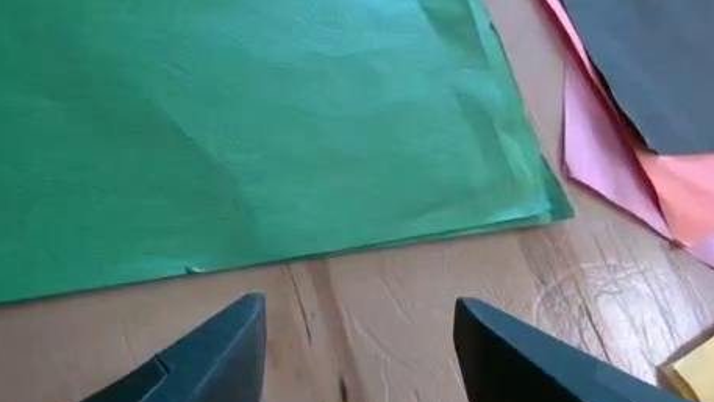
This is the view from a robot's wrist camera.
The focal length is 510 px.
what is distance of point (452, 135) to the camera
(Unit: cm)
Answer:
19.2 centimetres
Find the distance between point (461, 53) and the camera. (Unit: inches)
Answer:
8.4 inches
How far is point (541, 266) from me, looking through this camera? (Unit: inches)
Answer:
7.5 inches
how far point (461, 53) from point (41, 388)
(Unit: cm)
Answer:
18.5 centimetres
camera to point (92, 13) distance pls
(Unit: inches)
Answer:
5.5 inches
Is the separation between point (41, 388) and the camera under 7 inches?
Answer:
Yep
